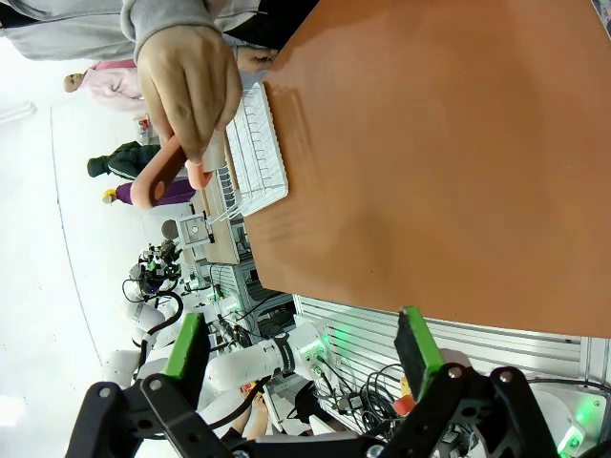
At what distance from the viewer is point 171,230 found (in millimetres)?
3954

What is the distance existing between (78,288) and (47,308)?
0.64m

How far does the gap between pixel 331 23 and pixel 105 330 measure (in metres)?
5.40

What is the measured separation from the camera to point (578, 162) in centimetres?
25.9

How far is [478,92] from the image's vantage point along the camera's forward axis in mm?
344

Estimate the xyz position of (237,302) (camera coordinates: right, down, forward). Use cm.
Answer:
(-43.2, 42.1, 215.5)

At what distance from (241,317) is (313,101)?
165.2 cm

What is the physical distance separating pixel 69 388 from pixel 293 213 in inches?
220.22

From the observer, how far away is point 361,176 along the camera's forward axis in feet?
1.92

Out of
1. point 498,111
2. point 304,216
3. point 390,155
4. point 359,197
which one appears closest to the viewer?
point 498,111

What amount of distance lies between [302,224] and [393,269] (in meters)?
0.32

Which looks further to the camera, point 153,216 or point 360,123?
point 153,216

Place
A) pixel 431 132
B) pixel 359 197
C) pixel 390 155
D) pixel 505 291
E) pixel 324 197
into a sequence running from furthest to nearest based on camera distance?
pixel 324 197 > pixel 359 197 > pixel 390 155 > pixel 431 132 > pixel 505 291

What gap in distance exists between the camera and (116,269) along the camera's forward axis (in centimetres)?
465.6

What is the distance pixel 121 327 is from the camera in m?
4.70

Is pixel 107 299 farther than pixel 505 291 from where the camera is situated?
Yes

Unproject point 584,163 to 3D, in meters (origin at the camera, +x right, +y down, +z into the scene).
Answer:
(0.272, -0.071, 0.253)

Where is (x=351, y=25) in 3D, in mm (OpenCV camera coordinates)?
(78, -352, 499)

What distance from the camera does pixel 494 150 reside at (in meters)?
0.35

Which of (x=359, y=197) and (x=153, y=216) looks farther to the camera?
(x=153, y=216)

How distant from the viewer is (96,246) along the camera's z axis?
4507mm

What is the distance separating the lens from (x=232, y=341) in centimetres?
252.3

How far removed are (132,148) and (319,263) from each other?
342.1cm
